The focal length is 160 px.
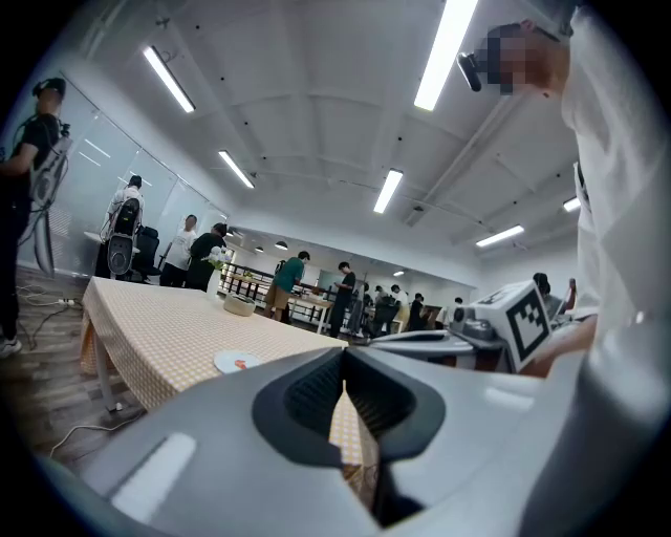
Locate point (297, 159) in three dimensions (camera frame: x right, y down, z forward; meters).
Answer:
(-0.992, -2.583, 3.310)

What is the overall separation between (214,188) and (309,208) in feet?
9.01

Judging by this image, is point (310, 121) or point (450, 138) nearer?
point (450, 138)

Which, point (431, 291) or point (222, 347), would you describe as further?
point (431, 291)

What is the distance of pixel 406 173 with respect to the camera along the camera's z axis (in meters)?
2.85

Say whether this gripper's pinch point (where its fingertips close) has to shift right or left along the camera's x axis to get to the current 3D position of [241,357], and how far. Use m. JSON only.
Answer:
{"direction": "left", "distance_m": 0.319}

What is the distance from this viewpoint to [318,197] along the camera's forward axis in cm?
444.2

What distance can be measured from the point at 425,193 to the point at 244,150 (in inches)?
166.68

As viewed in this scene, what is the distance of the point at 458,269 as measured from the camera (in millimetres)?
4103

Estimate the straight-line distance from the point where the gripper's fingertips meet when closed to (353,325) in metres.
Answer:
3.64

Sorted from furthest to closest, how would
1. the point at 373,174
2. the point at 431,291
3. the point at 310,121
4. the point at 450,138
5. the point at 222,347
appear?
1. the point at 431,291
2. the point at 373,174
3. the point at 310,121
4. the point at 450,138
5. the point at 222,347

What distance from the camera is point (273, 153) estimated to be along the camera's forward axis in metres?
3.15

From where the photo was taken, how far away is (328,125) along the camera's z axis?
2.28 meters

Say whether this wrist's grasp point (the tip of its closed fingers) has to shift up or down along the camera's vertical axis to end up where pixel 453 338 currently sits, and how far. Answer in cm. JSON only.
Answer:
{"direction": "down", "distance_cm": 3.0}

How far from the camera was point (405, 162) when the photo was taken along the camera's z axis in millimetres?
2586

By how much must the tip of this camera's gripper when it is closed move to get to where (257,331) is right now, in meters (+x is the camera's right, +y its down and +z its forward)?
(-0.405, 0.263, 0.583)

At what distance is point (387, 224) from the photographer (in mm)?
4302

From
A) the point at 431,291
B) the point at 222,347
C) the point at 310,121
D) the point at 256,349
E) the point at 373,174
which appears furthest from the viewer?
the point at 431,291

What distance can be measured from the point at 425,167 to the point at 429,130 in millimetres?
799

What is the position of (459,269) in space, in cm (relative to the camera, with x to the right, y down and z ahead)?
(365.8, 5.1, 410.3)

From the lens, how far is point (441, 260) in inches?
163.34

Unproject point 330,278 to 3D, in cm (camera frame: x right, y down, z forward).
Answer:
(-26.1, 37.4, 528.1)

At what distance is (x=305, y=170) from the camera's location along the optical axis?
364.0 cm

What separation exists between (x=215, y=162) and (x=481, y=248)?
8.05m

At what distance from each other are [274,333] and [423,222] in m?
4.69

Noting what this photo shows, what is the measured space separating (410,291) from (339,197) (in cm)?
389.2

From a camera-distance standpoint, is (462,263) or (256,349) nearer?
(256,349)
